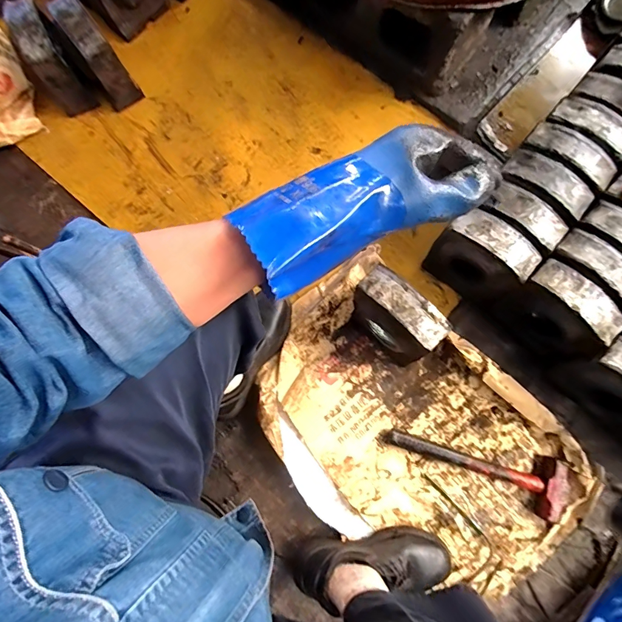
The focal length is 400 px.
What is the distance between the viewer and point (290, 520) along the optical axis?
0.719m

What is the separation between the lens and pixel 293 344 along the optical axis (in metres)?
0.770

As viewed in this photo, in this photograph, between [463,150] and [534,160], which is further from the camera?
[534,160]

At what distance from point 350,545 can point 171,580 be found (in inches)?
19.48

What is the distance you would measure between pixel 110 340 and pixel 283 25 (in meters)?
0.898

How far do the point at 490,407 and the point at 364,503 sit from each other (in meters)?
0.291

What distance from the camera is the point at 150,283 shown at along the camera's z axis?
273mm

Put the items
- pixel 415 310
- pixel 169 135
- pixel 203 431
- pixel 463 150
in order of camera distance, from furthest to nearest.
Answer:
pixel 169 135, pixel 415 310, pixel 203 431, pixel 463 150

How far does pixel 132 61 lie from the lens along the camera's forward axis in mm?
922

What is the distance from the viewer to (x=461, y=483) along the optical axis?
28.16 inches

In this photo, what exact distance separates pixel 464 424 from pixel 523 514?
6.92 inches

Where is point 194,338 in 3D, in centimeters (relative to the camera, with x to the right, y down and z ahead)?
(-10.3, 2.4, 35.2)

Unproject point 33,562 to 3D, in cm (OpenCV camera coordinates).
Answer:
(-14.7, 13.3, 21.1)

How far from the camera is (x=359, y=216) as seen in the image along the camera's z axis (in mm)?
284

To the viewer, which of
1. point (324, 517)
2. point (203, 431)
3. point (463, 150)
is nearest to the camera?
point (463, 150)

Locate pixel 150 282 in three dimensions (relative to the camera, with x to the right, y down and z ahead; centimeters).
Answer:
(-11.0, -2.0, 27.3)

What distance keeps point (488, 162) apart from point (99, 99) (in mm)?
884

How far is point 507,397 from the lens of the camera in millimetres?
717

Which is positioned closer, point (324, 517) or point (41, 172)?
point (324, 517)

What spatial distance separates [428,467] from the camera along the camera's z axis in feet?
2.376

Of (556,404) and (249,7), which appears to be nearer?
(556,404)

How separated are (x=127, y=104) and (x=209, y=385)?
0.802 metres

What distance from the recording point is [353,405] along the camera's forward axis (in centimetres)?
72.7
